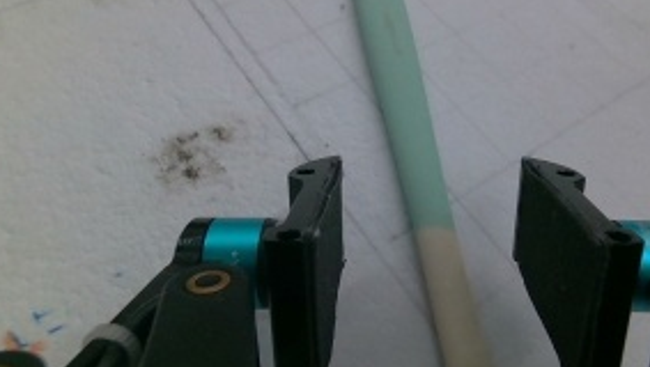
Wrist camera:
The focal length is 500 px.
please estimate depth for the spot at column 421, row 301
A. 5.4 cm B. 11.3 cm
B
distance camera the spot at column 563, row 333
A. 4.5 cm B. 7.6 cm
B
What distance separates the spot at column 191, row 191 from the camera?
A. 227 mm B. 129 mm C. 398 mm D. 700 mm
B
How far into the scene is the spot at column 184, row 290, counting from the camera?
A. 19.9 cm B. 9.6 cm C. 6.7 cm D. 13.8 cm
C
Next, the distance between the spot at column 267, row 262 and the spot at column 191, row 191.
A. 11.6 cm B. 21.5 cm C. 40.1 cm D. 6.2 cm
D
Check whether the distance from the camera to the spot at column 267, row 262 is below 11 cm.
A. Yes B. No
A
